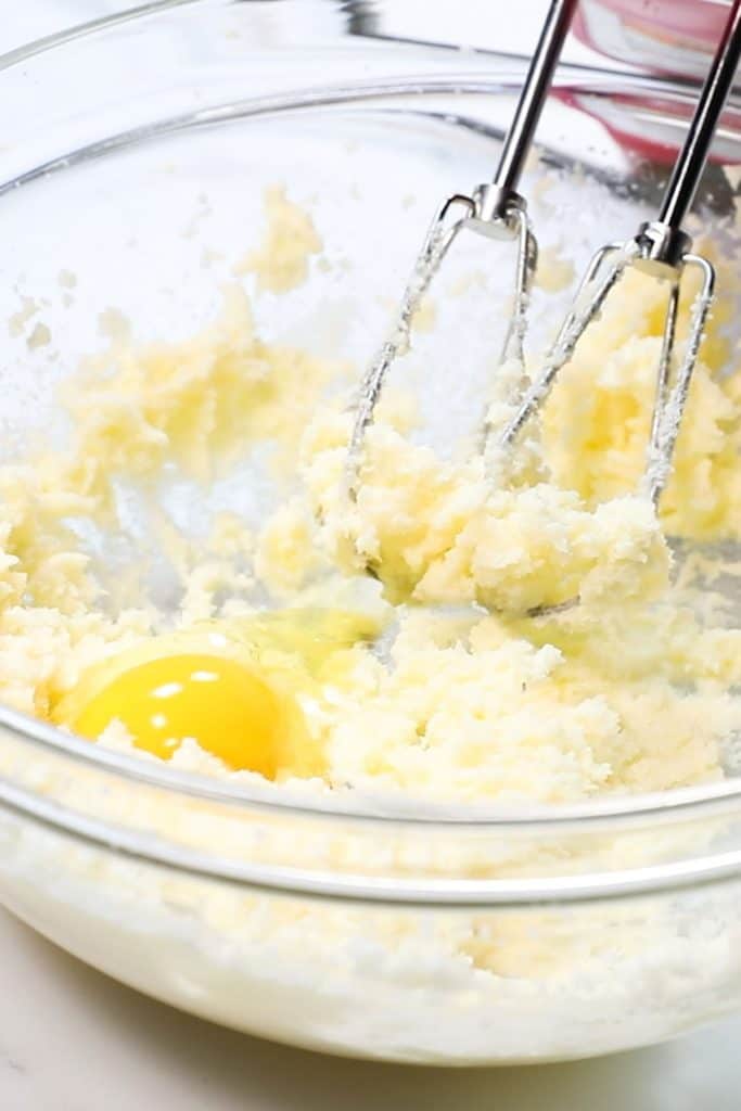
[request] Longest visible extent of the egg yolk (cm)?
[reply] 3.9 centimeters.
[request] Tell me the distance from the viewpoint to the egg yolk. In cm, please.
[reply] 42.1 centimeters.
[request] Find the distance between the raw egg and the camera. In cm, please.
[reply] 42.8 centimeters.
